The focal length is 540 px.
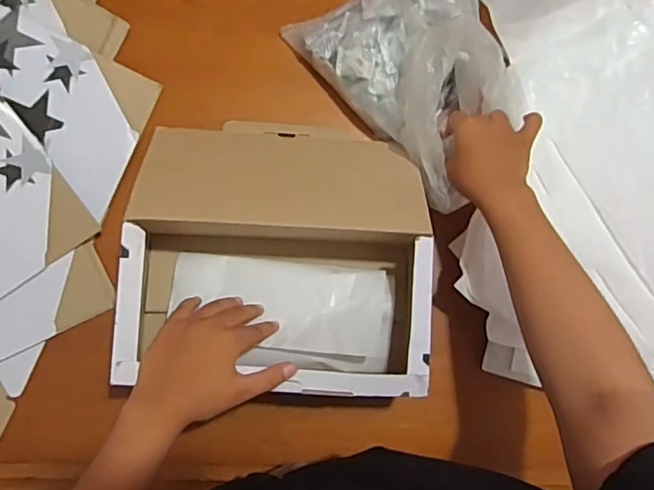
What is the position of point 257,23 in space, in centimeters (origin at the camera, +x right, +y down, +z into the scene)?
(-8.0, -25.3, 62.0)

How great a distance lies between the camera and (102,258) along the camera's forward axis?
57.1 centimetres

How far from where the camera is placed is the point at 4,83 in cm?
54.7

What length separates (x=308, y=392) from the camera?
0.480 metres

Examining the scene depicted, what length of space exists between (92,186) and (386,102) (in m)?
0.321

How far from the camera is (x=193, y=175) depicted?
0.540 meters

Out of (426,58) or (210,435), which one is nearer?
(426,58)

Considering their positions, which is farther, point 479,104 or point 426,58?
point 479,104

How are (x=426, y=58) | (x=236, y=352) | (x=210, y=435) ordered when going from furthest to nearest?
(x=210, y=435) > (x=426, y=58) > (x=236, y=352)

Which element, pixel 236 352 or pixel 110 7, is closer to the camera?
pixel 236 352

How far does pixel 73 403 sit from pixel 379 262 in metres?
0.350

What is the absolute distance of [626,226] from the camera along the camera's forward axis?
59.2 centimetres

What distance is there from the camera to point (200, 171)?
21.52 inches

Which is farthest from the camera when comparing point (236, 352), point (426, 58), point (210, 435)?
point (210, 435)

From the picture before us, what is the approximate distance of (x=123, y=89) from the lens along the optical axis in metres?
0.581

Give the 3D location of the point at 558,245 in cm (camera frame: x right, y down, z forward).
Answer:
(19.7, 0.0, 46.6)

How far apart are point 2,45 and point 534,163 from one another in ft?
1.858

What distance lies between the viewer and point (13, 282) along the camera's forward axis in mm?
542

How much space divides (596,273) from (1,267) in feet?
2.012

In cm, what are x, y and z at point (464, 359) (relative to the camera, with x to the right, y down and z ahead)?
(14.7, 12.3, 58.6)

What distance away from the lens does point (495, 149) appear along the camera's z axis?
19.98 inches

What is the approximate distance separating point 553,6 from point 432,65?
205 mm

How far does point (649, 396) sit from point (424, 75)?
0.327 meters
